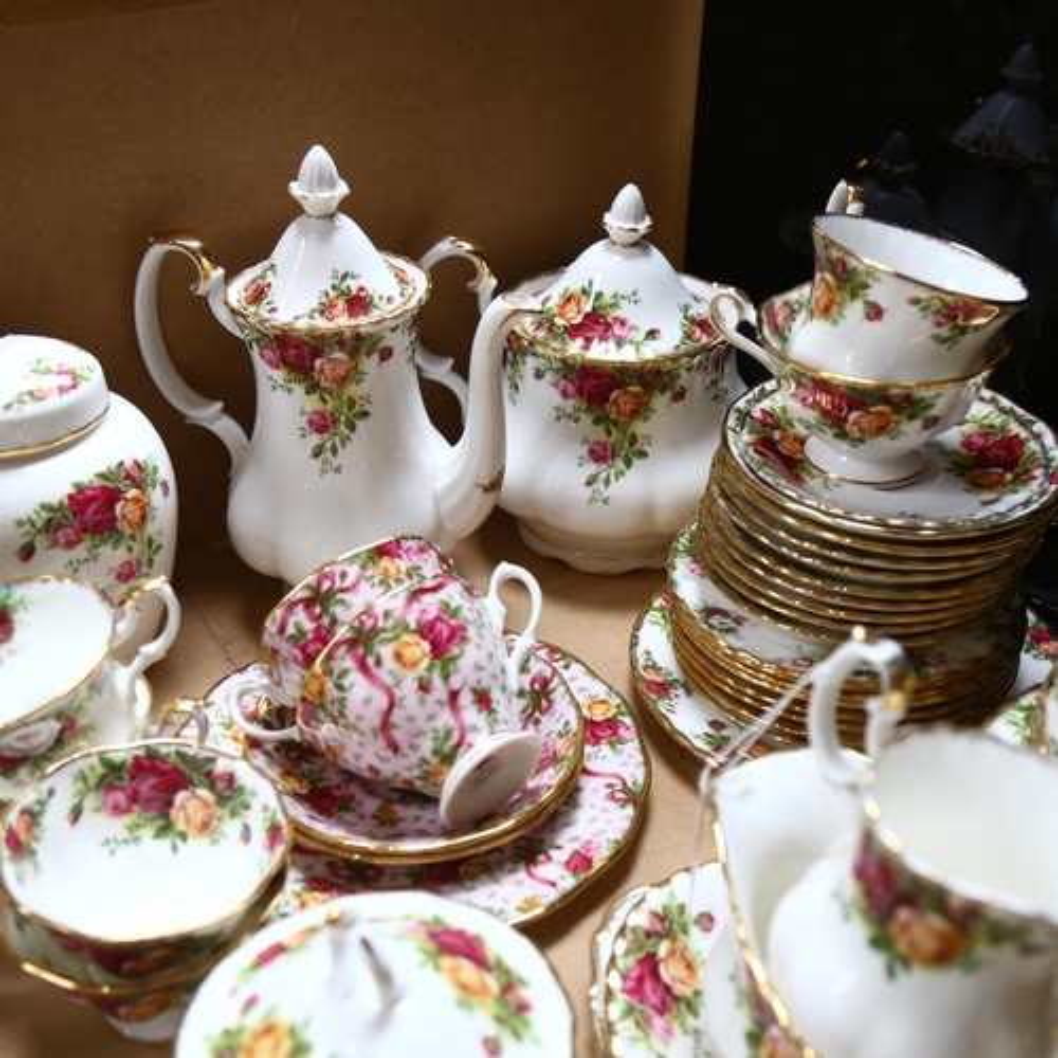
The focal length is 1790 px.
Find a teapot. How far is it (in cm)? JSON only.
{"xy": [339, 388], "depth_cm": 83.4}
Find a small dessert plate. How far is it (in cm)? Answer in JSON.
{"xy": [517, 860], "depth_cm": 75.7}
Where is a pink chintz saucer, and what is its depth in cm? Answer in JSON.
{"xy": [409, 811], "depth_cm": 78.0}
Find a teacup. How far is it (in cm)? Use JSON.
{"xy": [424, 695], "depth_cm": 74.6}
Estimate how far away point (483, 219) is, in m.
0.99
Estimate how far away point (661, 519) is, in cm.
92.4
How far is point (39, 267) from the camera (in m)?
0.84
